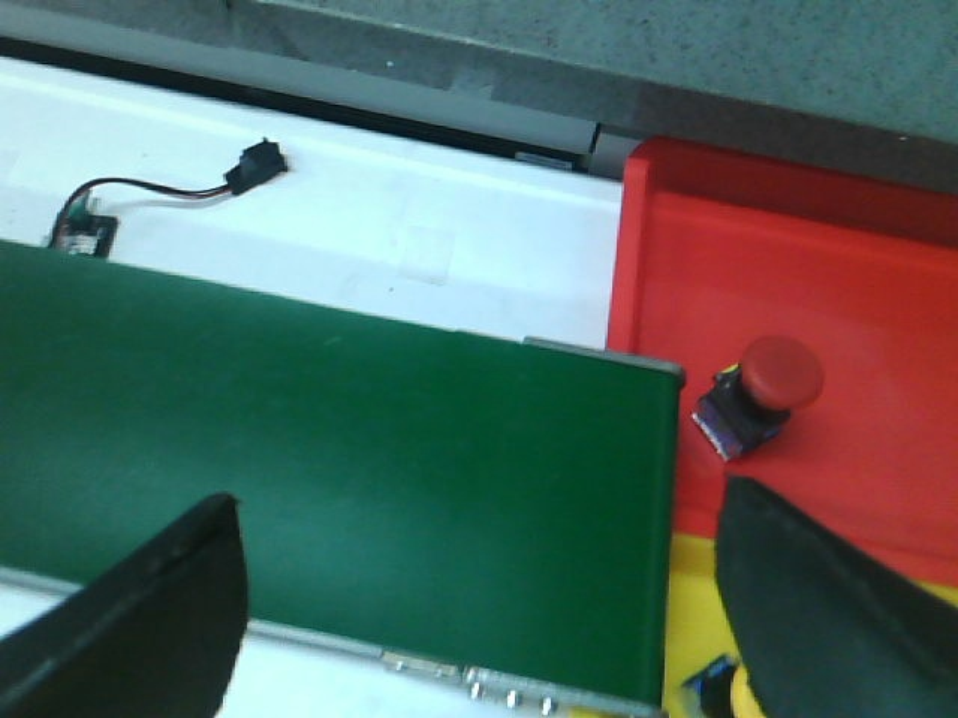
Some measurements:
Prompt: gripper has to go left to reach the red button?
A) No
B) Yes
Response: A

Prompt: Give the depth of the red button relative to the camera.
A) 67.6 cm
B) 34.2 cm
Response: B

